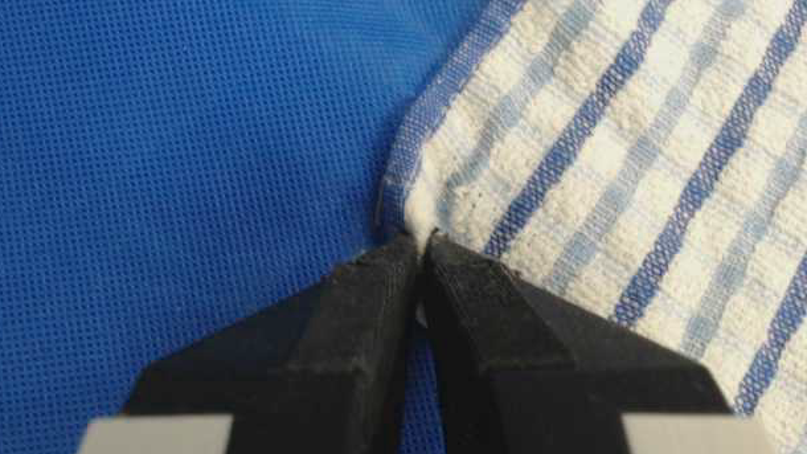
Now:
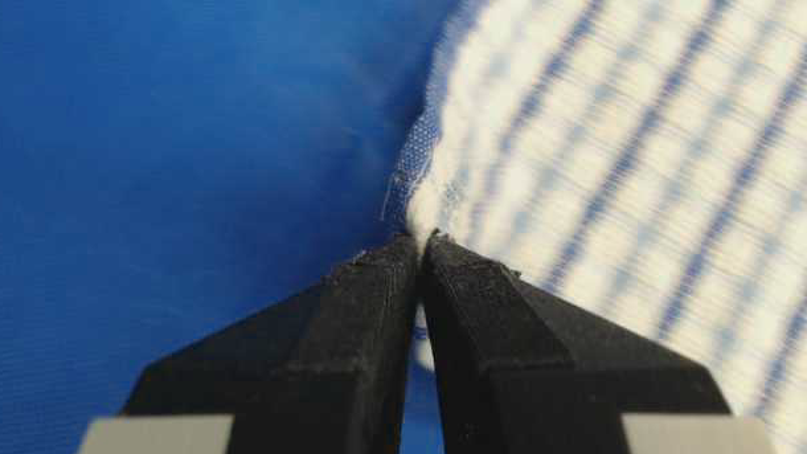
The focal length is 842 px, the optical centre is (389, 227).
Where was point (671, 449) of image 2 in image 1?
on the gripper
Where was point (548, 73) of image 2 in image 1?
[649, 28]
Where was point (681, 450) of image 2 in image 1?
on the gripper
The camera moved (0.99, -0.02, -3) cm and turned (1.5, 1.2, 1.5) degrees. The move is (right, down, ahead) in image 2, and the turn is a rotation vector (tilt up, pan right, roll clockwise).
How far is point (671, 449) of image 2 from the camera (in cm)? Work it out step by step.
In image 1: it moves with the camera, so can't triangulate
Estimated depth ≈ 6.8 cm
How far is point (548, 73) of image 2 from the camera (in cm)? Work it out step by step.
In image 1: (649, 28)
Lens distortion: small
Corrected for the turn = (649, 28) rotated by (-1.5, -1.2, -1.5) degrees = (623, 46)
Disparity in x = 623 − 548 = 75 px
Pixels from centre = 623 − 389 = 234 px
Depth = (focal length × move right − pixels from centre × move ahead) ÷ disparity = (842 × 0.99 − 234 × (-3)) ÷ 75 = (833.58 − (-702)) ÷ 75 = 1535.58 ÷ 75 = 20.5 cm
